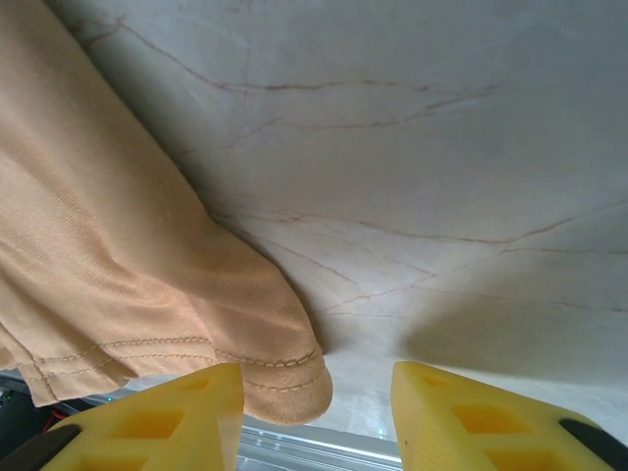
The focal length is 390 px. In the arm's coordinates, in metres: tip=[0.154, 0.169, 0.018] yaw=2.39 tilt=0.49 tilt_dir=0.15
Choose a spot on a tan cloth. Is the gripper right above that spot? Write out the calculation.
Tan cloth: pixel (123, 285)
Going straight down, the gripper lands at: (315, 382)
Gap right in the image ≈ -0.050 m
Gap up in the image ≈ 0.014 m
Image right, in the arm's axes = (cos(yaw), sin(yaw)) = (cos(2.39), sin(2.39)) = (-0.731, 0.683)
Image up, in the arm's axes = (-sin(yaw), cos(yaw)) = (-0.683, -0.731)
Move = gap right × image right + gap up × image up = -0.050 × (-0.731, 0.683) + 0.014 × (-0.683, -0.731) = (0.027, -0.044) m
Target = tip + move = (0.154, 0.169) + (0.027, -0.044) = (0.181, 0.125) m
Distance to move = √(0.027² + (-0.044)²) = 0.052 m
Lined up (within 0.02 m)? 0.052 ≥ 0.02, so no
